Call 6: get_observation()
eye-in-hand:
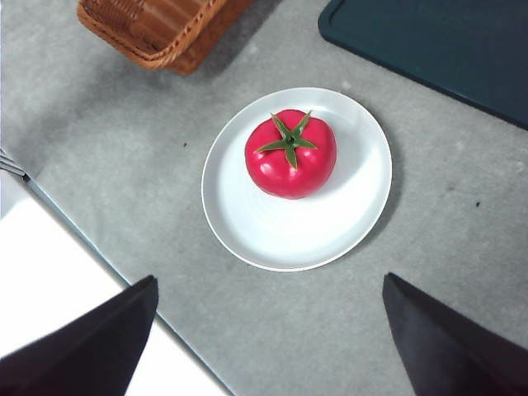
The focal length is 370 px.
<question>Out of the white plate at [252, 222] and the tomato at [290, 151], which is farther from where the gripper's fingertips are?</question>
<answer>The white plate.</answer>
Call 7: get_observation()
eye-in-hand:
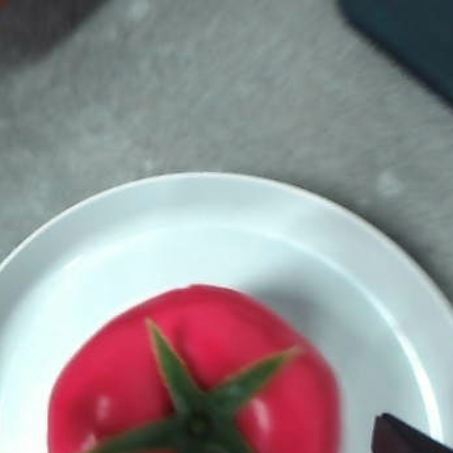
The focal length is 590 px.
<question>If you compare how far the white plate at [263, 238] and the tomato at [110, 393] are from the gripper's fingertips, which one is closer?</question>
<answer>The tomato.</answer>
